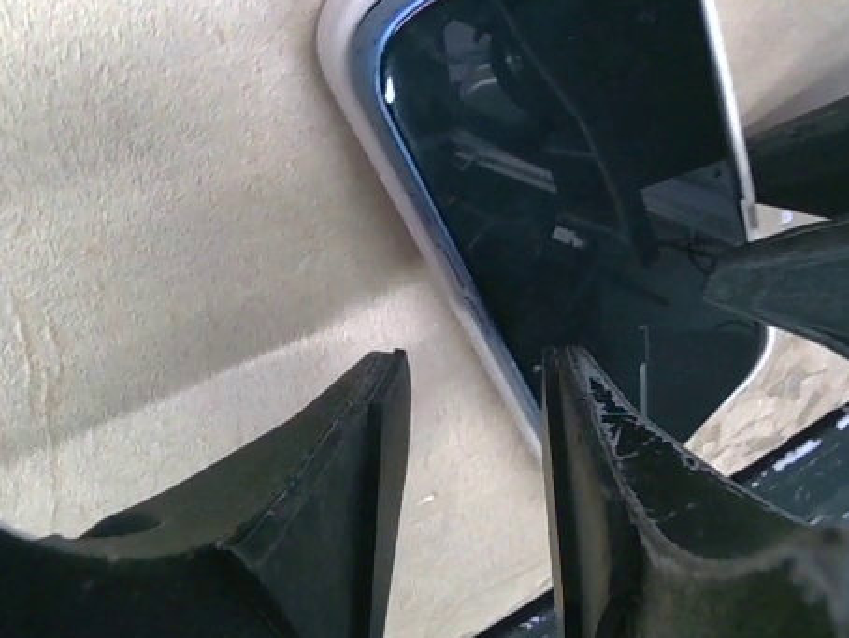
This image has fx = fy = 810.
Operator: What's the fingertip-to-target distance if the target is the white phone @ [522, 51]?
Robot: ~5.7 cm.
